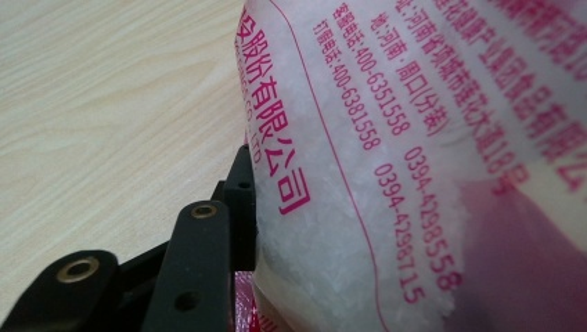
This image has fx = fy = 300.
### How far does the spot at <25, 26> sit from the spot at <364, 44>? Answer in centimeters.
21.6 centimeters

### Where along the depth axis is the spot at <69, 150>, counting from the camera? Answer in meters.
0.135 meters

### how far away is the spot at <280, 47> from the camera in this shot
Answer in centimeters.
7.0 centimeters

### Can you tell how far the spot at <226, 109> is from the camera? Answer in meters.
0.141 meters

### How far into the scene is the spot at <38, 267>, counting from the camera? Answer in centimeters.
11.1 centimeters

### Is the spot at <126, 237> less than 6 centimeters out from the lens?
no

